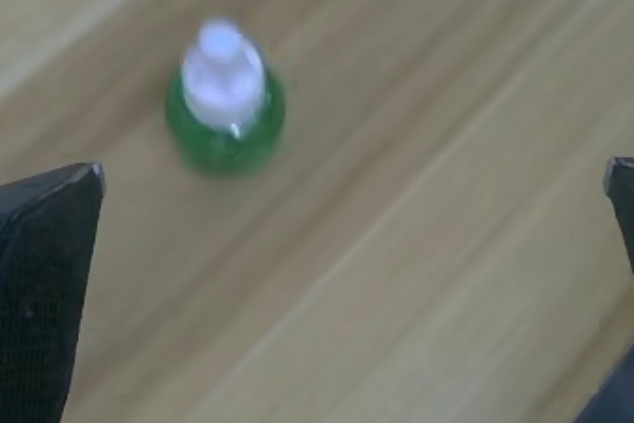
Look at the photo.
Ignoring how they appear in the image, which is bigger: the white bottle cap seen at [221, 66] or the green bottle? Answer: The green bottle
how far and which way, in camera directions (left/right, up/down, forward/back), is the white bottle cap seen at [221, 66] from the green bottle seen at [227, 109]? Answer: Left 0 millimetres, up 15 millimetres, back 17 millimetres
